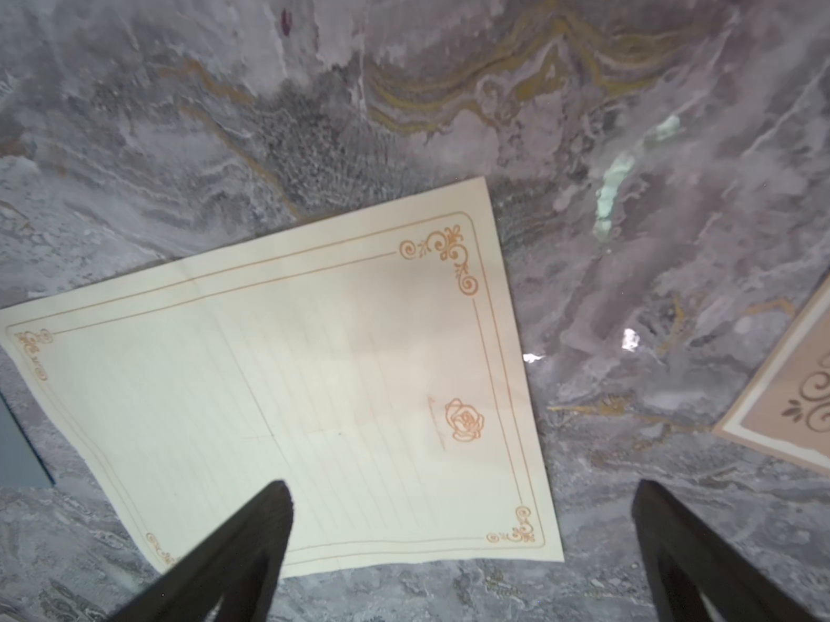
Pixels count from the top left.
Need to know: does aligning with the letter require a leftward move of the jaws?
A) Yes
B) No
A) Yes
